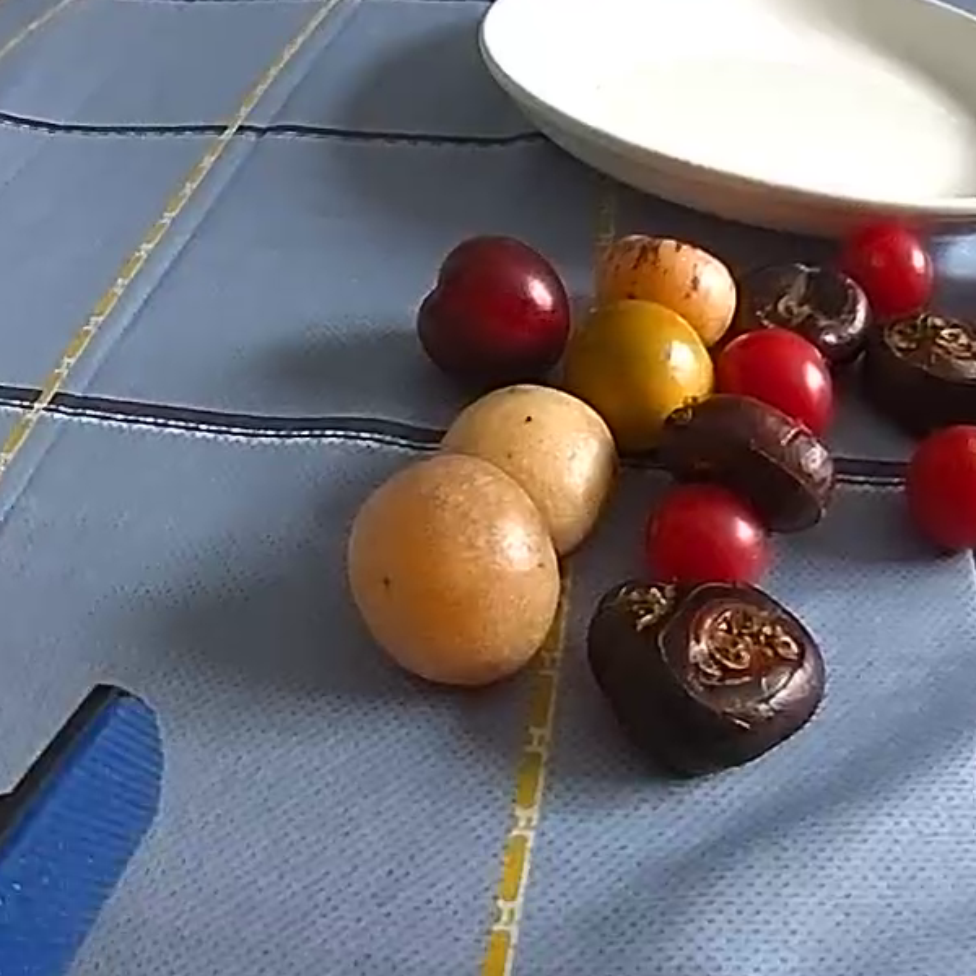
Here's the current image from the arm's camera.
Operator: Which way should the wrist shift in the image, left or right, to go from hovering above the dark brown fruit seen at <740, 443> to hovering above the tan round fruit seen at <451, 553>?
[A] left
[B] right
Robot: A
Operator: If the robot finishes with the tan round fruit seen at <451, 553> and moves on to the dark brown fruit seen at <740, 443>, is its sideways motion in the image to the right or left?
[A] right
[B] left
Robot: A
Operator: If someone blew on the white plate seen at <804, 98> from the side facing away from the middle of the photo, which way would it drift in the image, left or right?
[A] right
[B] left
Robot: B
